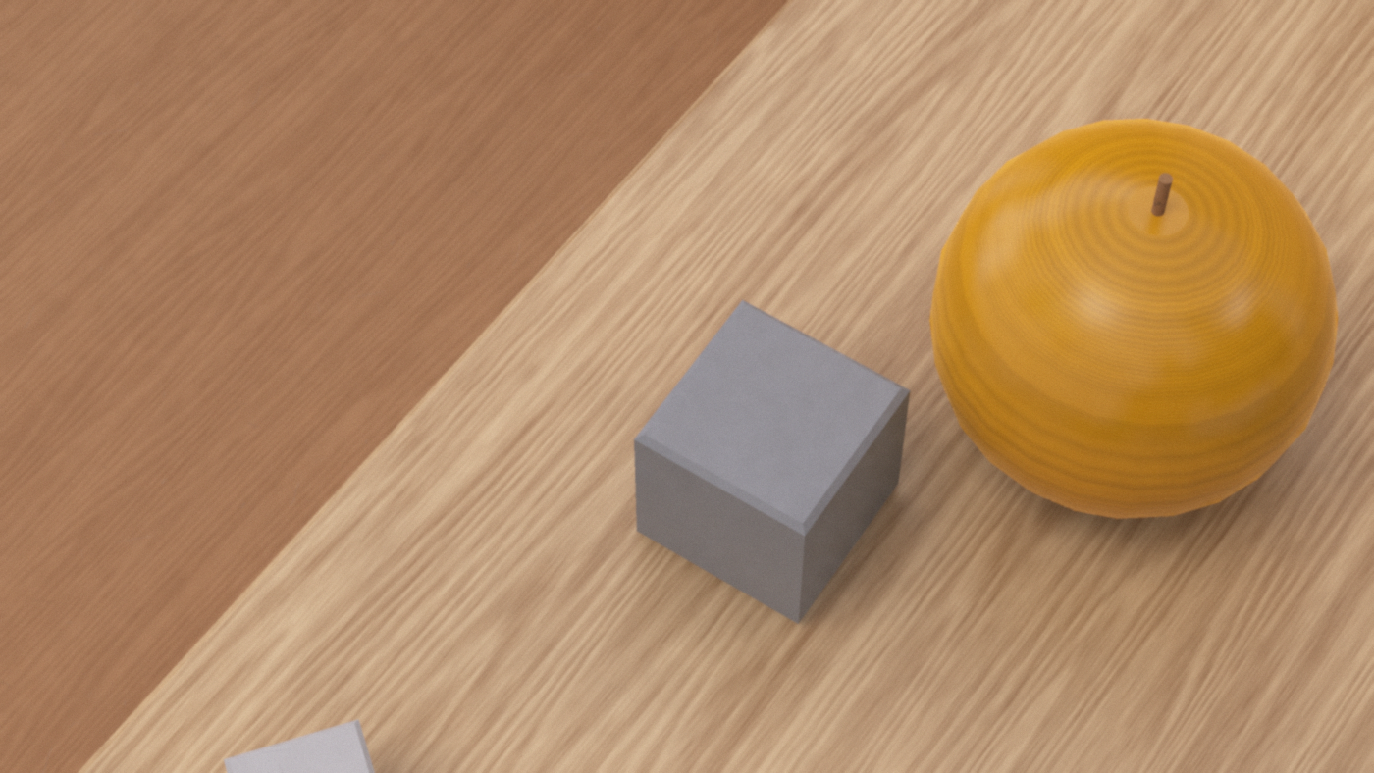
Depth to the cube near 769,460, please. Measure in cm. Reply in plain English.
That's 53.5 centimeters.
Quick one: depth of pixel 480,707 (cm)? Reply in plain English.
Looks like 55.0 centimeters.
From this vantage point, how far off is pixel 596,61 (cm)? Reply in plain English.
Somewhere near 156.1 centimeters.
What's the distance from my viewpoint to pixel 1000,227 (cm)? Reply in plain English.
I'd say 53.4 centimeters.
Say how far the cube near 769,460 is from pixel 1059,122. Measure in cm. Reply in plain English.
approx 13.6 centimeters
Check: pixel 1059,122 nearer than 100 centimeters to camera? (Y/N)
Y
